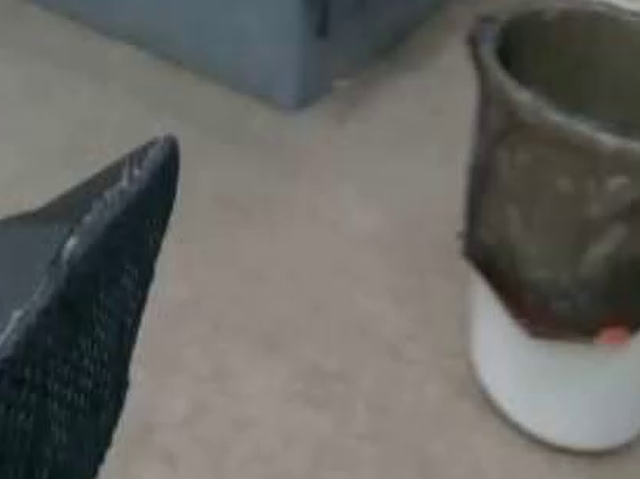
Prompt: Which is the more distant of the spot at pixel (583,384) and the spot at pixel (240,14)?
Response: The spot at pixel (240,14)

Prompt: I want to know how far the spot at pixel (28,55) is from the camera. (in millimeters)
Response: About 1097 millimeters

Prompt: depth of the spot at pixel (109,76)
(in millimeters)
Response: About 1073 millimeters

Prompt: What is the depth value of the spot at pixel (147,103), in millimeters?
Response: About 1024 millimeters

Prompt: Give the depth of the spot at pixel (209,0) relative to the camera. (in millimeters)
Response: About 1051 millimeters

